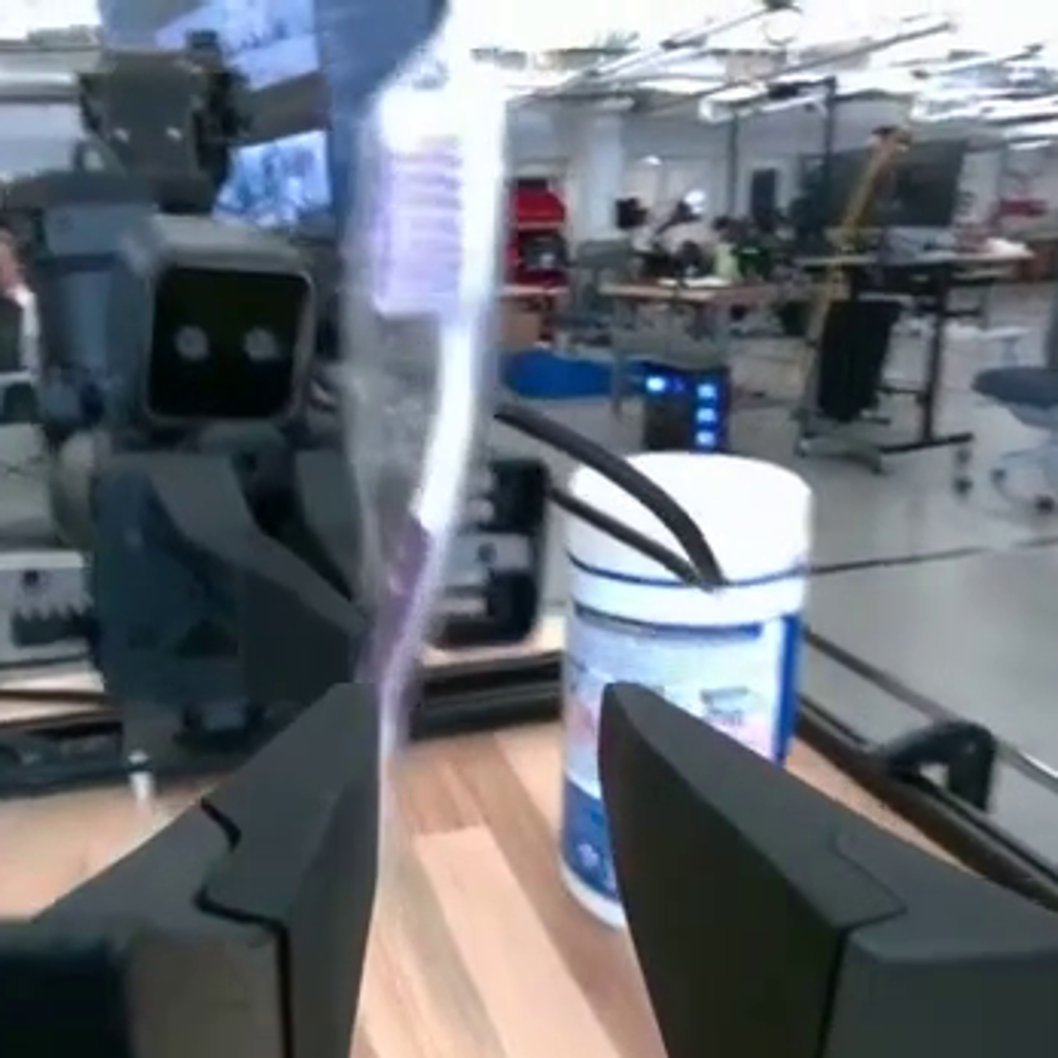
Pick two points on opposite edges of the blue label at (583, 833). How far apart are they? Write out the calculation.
True span ≈ 5.4 cm
Endpoints: (576, 783), (592, 892)
Span in pixels = √((592 - 576)² + (892 - 783)²) = 110 px
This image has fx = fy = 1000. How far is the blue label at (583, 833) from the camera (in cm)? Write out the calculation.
Depth = focal length · true span / span in pixels = 1000 · 5.4 / 110 = 49.1 cm
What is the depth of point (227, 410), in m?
0.27
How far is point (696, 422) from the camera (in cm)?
496.9
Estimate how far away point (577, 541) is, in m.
0.44
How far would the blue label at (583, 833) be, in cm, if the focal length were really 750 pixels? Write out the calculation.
Depth = focal length · true span / span in pixels = 750 · 5.4 / 110 = 36.8 cm
